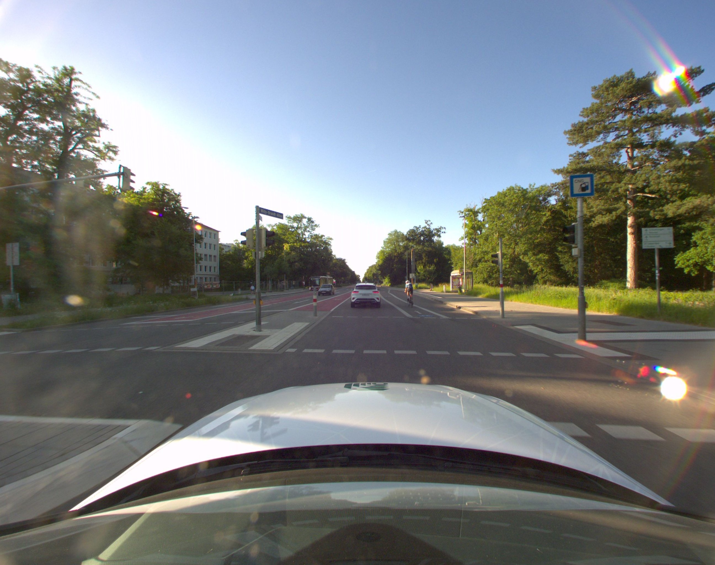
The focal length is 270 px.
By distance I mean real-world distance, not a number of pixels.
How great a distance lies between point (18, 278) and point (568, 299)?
108ft

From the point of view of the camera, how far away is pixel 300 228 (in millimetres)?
74394

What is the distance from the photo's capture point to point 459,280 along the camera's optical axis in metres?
35.3

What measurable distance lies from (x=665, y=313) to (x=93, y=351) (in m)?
17.5

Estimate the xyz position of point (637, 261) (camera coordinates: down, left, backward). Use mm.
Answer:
(-2838, -40252, -39147)

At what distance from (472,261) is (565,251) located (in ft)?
46.1

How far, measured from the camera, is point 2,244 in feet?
57.3

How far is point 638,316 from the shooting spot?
1016cm

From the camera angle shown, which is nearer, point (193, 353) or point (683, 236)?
point (193, 353)

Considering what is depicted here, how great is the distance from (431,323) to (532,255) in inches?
1434

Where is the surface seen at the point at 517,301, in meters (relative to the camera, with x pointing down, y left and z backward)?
(1.40, -10.82, -18.65)

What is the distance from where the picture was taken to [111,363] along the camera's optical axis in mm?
5305

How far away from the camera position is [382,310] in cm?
1458

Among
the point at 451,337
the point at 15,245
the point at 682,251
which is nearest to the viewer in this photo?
the point at 451,337

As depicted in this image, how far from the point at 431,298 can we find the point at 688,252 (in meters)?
31.8

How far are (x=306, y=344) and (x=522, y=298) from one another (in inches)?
670

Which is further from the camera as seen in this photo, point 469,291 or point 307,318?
point 469,291

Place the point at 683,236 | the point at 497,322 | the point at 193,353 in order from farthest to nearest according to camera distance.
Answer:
1. the point at 683,236
2. the point at 497,322
3. the point at 193,353

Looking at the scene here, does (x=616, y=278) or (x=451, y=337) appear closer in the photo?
(x=451, y=337)

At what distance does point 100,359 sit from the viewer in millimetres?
5634

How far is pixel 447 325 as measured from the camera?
9459mm

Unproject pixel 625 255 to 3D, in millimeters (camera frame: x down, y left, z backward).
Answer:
(-3470, -36863, -37531)

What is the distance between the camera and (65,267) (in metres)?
19.0
